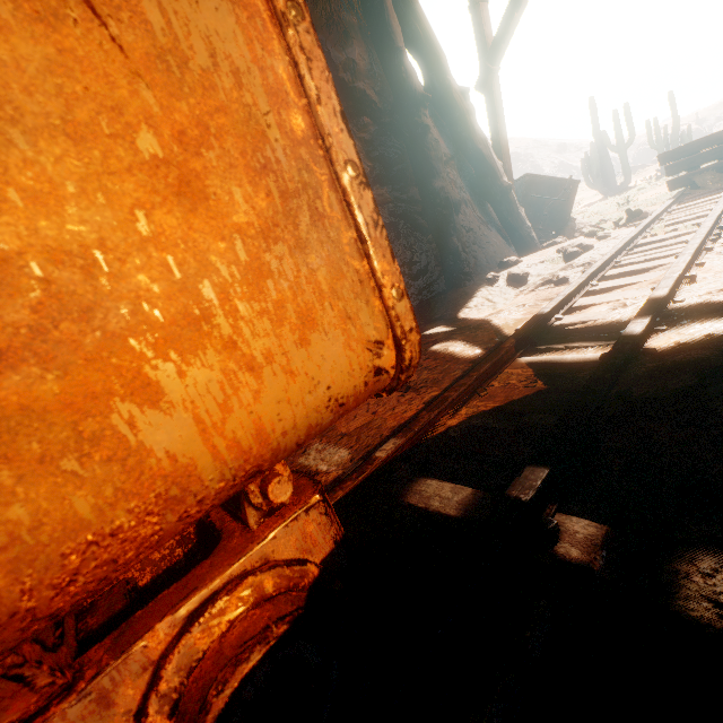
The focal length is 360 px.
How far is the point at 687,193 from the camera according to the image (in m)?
5.96

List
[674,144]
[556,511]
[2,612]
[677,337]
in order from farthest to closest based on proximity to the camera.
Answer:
1. [674,144]
2. [677,337]
3. [556,511]
4. [2,612]

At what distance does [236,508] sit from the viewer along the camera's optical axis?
873 millimetres

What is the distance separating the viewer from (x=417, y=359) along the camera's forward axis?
0.72m

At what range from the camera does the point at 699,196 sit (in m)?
5.59

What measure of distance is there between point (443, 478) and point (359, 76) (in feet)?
15.4

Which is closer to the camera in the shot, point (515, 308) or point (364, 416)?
point (364, 416)

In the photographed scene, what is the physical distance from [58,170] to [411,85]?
5311mm

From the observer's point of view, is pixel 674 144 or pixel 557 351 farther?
pixel 674 144

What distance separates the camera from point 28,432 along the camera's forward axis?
0.36m

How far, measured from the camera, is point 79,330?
0.39 metres

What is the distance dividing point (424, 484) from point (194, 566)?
3.34ft

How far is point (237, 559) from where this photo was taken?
28.7 inches

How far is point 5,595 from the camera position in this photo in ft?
1.16

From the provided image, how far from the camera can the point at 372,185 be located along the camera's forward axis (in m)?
4.58

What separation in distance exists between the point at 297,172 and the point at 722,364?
5.87ft

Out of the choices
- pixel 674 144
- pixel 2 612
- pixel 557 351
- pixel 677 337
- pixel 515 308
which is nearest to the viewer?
pixel 2 612

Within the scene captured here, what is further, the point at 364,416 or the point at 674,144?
the point at 674,144

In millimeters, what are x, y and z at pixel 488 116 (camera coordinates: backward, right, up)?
(-6348, 2232, 4295)

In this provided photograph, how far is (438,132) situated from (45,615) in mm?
6192

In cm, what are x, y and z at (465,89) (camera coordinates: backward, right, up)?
(-505, 146, 380)

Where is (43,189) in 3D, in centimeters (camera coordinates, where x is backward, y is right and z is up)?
(-38, -33, 18)

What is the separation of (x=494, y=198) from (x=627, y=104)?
21970 mm
